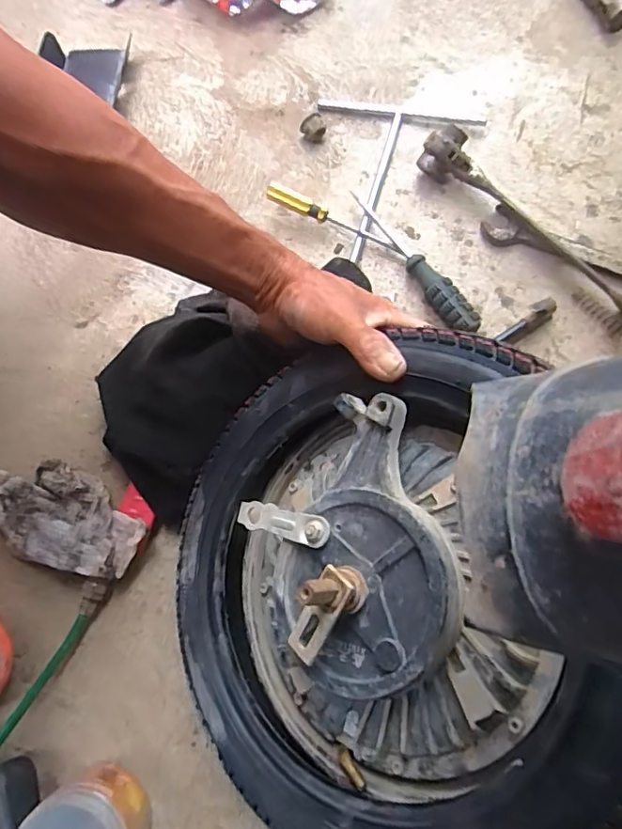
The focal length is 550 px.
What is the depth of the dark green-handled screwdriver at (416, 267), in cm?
54.3
